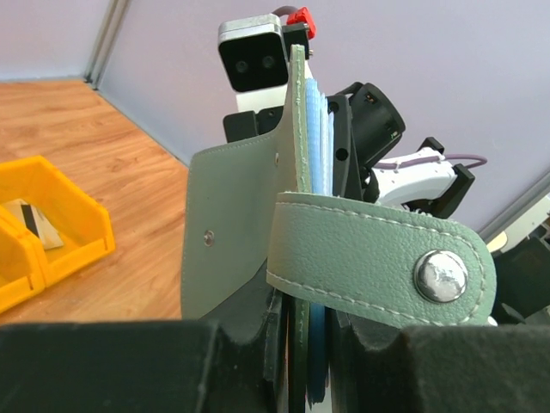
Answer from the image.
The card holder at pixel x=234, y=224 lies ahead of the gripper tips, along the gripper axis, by 13 mm.
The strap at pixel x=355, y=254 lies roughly 61 mm from the fingertips.
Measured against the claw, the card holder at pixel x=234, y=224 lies left.
